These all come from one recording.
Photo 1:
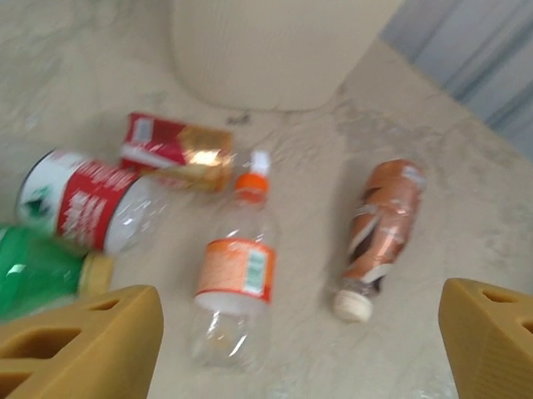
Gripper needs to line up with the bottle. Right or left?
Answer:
Left.
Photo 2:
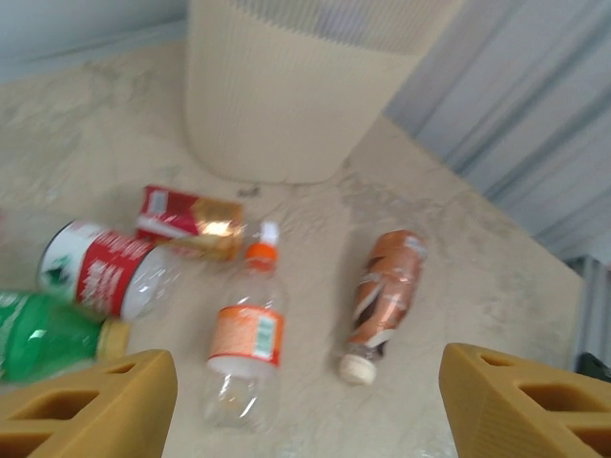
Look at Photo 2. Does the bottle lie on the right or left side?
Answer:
Left.
